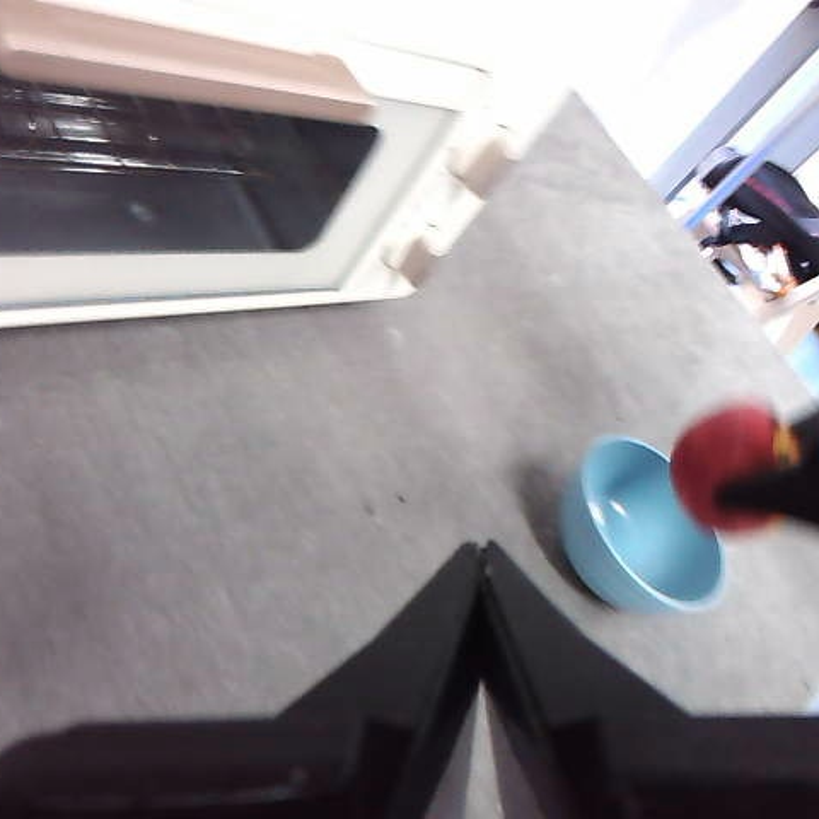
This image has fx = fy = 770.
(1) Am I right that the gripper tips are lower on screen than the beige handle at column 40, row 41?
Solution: Yep.
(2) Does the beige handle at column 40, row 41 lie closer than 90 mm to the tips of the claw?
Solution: Nope.
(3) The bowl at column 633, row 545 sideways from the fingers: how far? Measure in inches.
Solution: right 4.2
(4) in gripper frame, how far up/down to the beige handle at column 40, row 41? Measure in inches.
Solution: up 3.6
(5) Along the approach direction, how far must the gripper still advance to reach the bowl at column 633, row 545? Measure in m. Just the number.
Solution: 0.372
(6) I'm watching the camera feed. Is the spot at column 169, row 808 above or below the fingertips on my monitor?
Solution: Below.
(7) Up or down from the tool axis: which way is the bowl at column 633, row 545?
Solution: down
